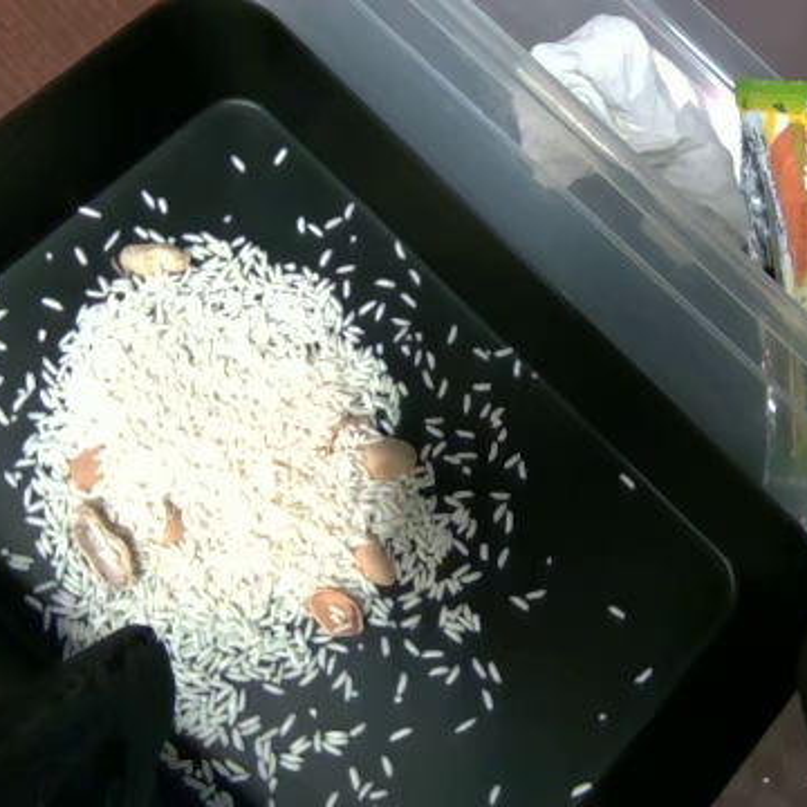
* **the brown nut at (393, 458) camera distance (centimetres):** 23
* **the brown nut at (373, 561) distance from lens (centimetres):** 23
